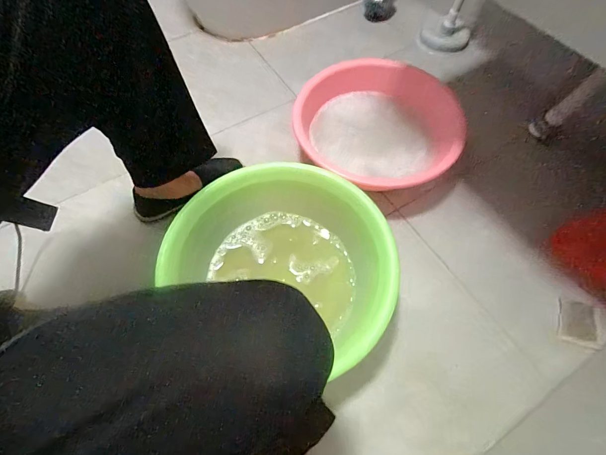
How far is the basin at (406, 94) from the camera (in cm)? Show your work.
Endpoints: (292, 126), (467, 127)
Real size ≈ 38.9 cm
Apparent size = √((467 − 292)² + (127 − 126)²) = 175 px
Focal length ≈ 320 px
Depth = focal length × real size / apparent size = 320 × 38.9 / 175 = 71.1 cm
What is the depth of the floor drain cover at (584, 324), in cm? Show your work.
Endpoints: (582, 301), (582, 346)
Real size ≈ 7.9 cm
Apparent size = 346 − 301 = 45 px
Depth = focal length × real size / apparent size = 320 × 7.9 / 45 = 56.2 cm
